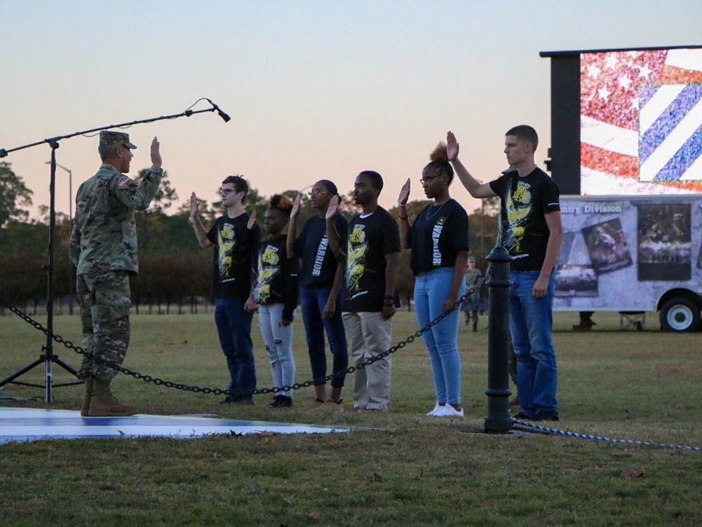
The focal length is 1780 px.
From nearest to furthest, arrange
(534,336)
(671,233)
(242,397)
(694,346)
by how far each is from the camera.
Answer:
1. (534,336)
2. (242,397)
3. (694,346)
4. (671,233)

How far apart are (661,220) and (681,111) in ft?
9.14

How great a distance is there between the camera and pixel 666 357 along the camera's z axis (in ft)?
92.1

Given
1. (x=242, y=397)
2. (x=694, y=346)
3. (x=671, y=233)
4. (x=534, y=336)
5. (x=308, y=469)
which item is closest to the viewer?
(x=308, y=469)

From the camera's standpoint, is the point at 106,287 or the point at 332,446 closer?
the point at 332,446

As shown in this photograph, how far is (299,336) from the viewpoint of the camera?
144ft

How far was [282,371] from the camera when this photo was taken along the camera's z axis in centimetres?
1534

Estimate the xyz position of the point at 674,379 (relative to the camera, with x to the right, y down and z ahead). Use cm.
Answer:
(378, 136, 2076)

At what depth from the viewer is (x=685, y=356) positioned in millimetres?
28245

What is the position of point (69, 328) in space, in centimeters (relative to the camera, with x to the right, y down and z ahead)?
(-806, 186, 5089)

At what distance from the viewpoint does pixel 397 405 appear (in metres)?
16.1

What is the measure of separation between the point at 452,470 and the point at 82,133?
672cm

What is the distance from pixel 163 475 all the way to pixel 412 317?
61041 mm

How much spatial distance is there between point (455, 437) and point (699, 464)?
188 cm

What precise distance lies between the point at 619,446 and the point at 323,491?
2465 millimetres

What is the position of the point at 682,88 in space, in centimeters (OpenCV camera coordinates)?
(810, -428, 4342)

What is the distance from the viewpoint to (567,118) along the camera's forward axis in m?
47.0

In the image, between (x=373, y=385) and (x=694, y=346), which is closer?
(x=373, y=385)

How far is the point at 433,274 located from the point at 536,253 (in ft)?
4.41

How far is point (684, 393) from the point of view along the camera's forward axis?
1779 centimetres

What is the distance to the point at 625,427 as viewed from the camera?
1193cm

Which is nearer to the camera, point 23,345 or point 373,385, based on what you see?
point 373,385

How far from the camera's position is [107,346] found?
1263 cm
